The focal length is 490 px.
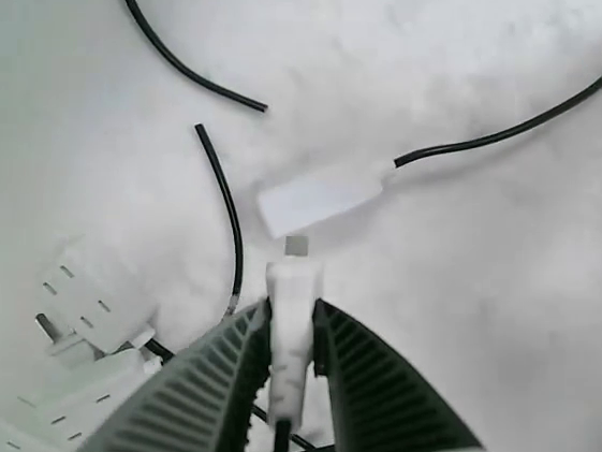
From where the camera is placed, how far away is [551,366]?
0.736ft

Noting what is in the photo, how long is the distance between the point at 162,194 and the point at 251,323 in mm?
114

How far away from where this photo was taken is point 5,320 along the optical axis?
24.2 cm

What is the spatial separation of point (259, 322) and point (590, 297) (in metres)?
0.17

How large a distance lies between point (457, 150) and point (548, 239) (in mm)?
58

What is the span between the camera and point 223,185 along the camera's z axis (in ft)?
0.68

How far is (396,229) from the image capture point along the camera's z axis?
0.21 m

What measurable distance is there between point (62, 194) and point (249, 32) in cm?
11.1

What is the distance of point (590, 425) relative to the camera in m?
0.23

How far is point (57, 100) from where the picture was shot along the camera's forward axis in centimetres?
20.5

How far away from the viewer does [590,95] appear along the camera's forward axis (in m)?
0.19

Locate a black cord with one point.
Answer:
(524, 126)

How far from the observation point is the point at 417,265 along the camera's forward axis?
21.4 cm

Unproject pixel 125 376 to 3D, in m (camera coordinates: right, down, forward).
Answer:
(-0.077, 0.065, 0.213)

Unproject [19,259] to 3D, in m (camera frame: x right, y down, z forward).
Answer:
(-0.133, 0.016, 0.231)

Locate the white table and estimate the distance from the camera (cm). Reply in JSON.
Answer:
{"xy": [524, 293], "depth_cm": 21.5}
